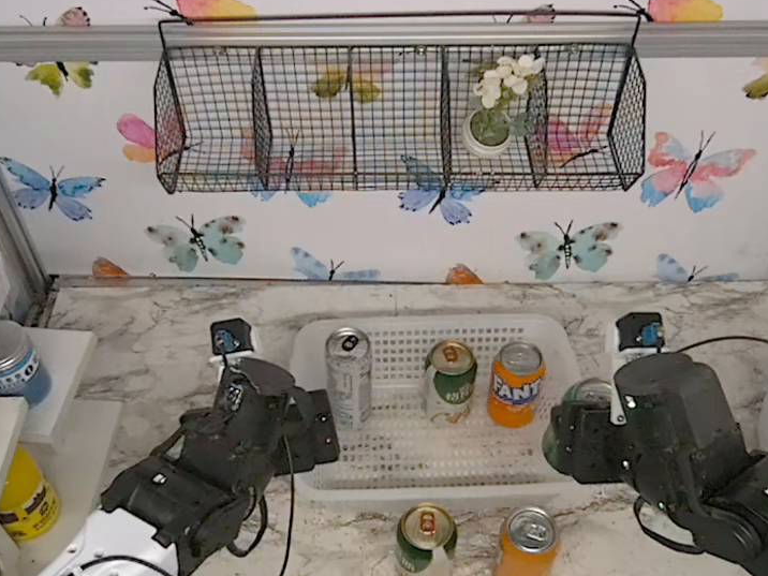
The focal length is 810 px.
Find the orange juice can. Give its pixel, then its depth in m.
(527, 537), 0.844 m
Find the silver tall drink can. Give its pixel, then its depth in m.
(349, 350), 0.959 m
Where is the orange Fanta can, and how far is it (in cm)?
(515, 393), 99.2 cm
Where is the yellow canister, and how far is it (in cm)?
(29, 503), 89.2 cm
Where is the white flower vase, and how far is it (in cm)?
(489, 124), 97.2 cm
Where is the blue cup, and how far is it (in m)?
(11, 364), 0.834 m
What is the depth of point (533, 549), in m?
0.840
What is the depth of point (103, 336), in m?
1.174
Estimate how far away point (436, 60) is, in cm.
95.3
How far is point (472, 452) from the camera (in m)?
1.046
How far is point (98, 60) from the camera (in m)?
0.997
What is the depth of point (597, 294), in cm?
122.9
